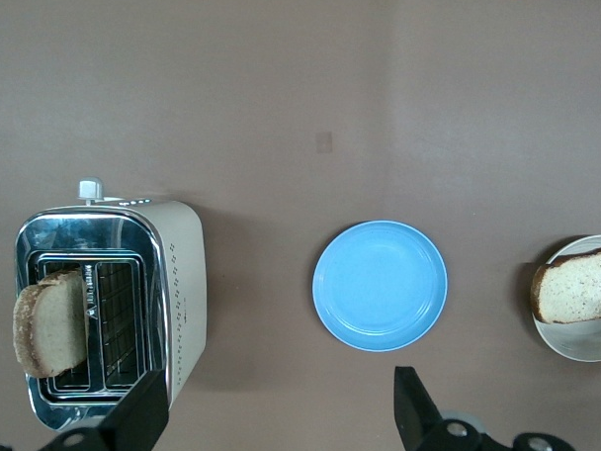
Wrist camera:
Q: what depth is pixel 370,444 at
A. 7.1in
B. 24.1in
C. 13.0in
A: B
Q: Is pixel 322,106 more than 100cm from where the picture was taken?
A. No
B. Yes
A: A
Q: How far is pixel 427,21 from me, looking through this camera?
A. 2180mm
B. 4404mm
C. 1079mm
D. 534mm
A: D
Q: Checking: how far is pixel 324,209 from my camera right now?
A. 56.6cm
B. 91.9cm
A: A
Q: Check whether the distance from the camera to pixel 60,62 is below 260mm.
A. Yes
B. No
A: B
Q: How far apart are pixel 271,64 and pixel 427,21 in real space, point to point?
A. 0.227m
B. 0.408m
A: A
